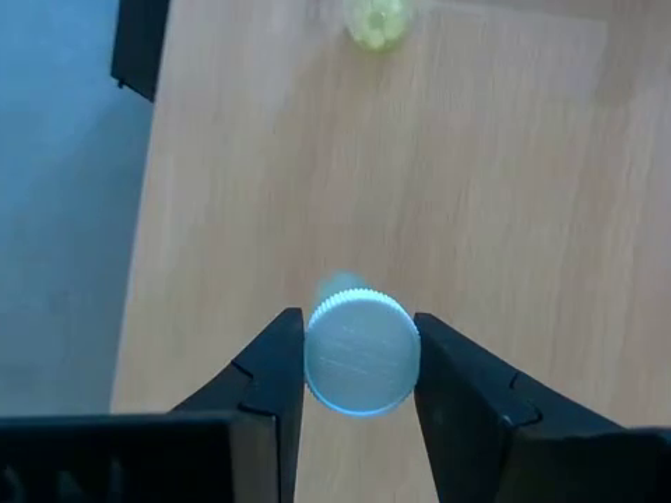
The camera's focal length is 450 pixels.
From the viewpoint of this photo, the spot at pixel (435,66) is 17.4 cm away.
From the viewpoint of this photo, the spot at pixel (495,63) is 17.2 cm away.
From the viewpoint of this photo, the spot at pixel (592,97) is 17.1 cm away.
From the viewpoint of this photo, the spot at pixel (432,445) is 8.6 cm away.
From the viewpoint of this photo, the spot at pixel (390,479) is 17.9 cm away.
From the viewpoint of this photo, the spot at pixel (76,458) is 3.4 cm away.
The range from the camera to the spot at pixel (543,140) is 17.2 cm.
